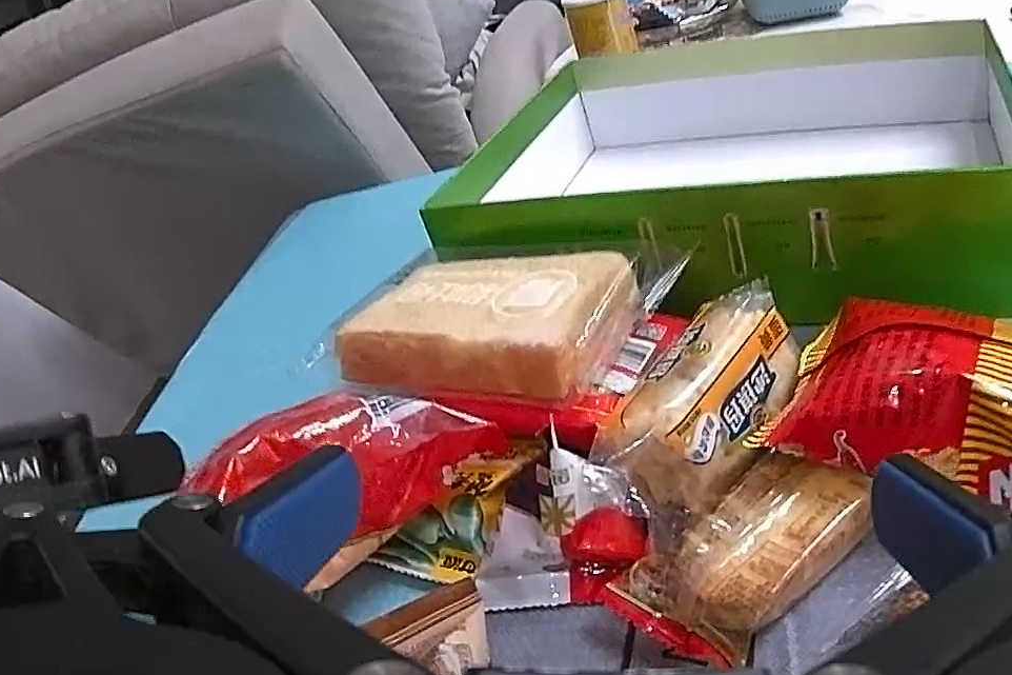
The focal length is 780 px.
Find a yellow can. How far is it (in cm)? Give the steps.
Position in the image: (600, 18)
Opposite edges: (569, 28), (632, 14)
Apparent span = sqrt((632 - 569)^2 + (28 - 14)^2) = 65 px
True span: about 8.3 cm
Depth = focal length * true span / apparent span = 780 * 8.3 / 65 = 99.6 cm
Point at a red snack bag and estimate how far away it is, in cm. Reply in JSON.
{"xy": [407, 445], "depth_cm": 23.8}
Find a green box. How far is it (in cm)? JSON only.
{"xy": [787, 118], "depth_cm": 49.3}
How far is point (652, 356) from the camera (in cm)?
29.8
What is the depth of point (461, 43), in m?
0.884
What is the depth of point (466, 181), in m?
0.397
